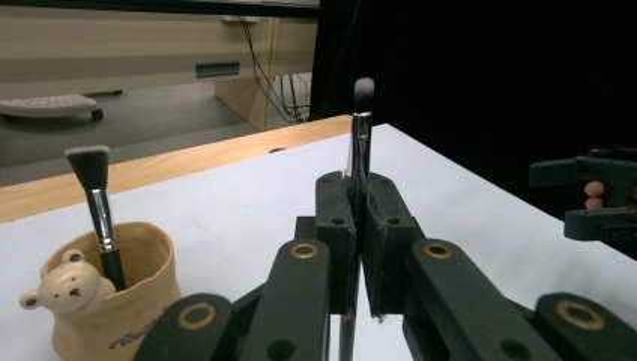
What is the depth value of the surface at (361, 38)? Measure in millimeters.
1448 millimeters.
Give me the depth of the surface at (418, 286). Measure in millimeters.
It's about 67 millimeters away.
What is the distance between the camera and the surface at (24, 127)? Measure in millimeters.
Roughly 1515 millimeters.
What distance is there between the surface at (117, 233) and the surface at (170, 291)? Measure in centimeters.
Estimated: 6.0 centimeters.
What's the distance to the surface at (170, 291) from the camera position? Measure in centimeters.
Approximately 24.1 centimeters.
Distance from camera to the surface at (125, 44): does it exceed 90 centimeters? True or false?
True
